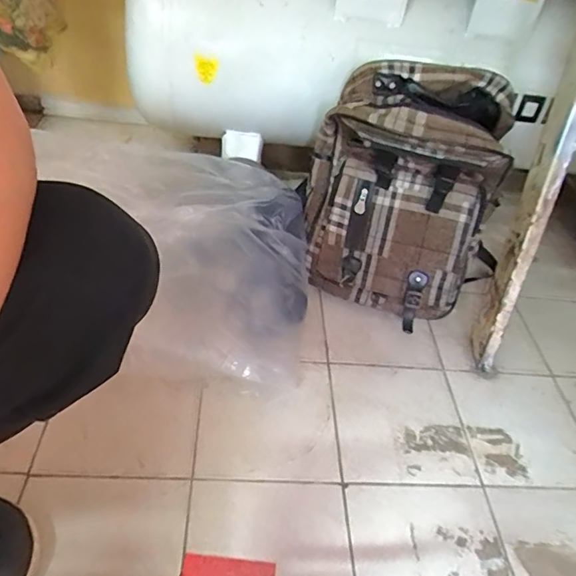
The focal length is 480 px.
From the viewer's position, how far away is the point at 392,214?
2.645 feet

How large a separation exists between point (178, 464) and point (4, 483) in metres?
0.205

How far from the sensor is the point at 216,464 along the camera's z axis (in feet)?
2.054

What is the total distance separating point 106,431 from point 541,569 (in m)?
0.571

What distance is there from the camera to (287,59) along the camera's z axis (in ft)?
2.637

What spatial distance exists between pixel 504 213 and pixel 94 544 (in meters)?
1.085

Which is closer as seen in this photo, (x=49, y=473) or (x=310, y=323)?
(x=49, y=473)

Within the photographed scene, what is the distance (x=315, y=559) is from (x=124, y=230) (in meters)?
0.442

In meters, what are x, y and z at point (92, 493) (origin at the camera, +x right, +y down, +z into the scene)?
(-0.240, 0.253, 0.586)

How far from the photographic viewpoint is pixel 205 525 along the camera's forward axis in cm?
56.9

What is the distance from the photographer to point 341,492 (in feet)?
2.045

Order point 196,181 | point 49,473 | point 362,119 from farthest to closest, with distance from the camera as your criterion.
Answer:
point 196,181 > point 362,119 > point 49,473

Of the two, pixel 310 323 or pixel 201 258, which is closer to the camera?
pixel 201 258

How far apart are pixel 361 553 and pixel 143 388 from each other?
356 millimetres

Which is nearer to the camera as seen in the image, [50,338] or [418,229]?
[50,338]

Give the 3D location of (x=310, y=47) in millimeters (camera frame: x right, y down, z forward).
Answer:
(36, -393, 778)

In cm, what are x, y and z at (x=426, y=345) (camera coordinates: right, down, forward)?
(23.4, 9.8, 80.7)

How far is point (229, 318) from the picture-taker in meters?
0.678

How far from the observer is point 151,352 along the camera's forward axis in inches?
25.05

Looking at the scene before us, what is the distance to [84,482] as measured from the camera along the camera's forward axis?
0.592 meters

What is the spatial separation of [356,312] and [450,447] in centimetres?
26.6

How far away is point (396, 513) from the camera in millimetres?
608

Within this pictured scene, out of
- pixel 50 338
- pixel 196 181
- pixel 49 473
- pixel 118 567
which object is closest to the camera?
pixel 50 338
